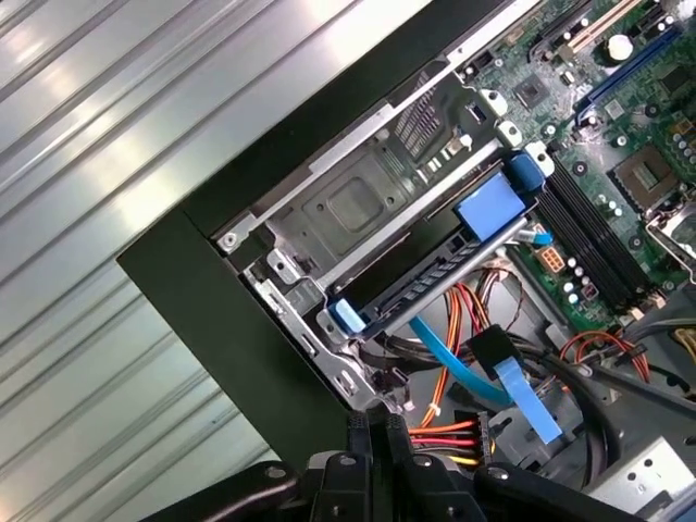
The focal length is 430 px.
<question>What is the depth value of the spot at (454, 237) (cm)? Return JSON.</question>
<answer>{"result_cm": 20.7}</answer>
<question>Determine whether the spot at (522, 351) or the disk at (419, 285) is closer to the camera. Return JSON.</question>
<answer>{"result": "disk at (419, 285)"}</answer>
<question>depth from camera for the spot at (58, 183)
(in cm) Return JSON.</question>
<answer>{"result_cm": 35.6}</answer>
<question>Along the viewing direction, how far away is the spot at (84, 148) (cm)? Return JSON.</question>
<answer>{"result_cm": 35.6}</answer>
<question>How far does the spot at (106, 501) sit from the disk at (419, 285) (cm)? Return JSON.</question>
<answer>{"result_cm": 34.2}</answer>
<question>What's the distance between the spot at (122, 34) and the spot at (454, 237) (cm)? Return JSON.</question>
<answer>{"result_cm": 33.2}</answer>
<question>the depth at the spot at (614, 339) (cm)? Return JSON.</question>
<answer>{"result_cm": 32.4}</answer>
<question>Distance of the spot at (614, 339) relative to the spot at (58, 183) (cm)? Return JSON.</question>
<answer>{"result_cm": 46.4}</answer>
